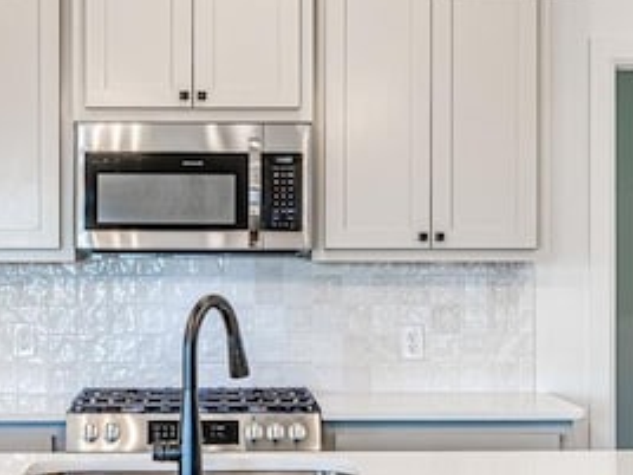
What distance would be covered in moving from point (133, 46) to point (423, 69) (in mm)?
926

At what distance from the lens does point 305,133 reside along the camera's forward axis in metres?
3.93

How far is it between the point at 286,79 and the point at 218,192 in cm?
42

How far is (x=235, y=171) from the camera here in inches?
154

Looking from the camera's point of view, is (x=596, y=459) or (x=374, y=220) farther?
(x=374, y=220)

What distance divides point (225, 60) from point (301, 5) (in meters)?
0.29

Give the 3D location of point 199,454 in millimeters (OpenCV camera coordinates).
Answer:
(-221, 411, 2341)

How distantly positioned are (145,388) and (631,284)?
2.54 m

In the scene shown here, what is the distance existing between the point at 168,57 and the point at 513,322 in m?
1.50

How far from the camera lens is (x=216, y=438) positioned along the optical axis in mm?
3577

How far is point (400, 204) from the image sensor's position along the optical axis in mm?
3994

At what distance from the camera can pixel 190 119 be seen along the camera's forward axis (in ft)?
12.9

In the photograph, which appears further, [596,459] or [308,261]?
[308,261]

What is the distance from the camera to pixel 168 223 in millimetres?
3873

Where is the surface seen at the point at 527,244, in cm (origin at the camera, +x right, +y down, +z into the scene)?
(68, 2, 403)

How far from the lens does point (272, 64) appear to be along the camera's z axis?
12.9 ft

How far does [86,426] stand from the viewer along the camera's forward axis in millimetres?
3572

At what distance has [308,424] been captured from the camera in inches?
143

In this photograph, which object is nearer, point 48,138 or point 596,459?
point 596,459

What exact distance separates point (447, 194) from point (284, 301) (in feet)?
2.31

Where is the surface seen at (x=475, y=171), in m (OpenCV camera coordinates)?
(0.51, -0.21, 4.02)
